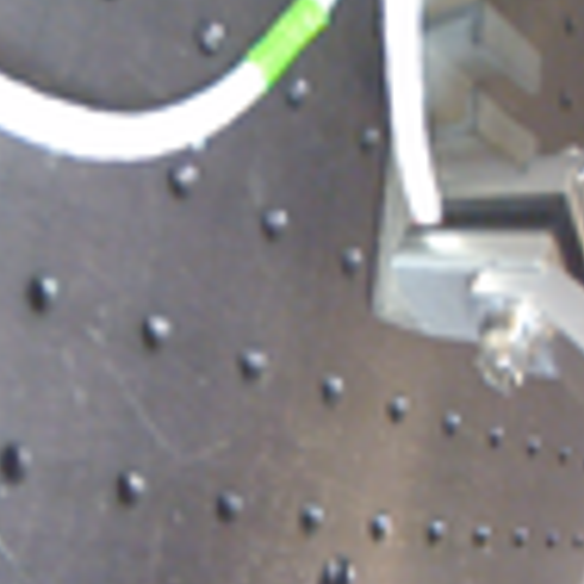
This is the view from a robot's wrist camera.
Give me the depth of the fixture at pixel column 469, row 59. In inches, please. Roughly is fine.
Approx. 7 inches

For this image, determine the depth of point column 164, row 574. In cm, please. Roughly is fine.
Approx. 13 centimeters

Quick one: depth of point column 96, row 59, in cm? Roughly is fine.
Approx. 12 centimeters

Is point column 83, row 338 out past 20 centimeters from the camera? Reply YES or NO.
NO

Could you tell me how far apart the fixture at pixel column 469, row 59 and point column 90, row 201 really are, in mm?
Approx. 101 millimeters

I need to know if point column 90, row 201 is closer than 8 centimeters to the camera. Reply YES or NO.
NO

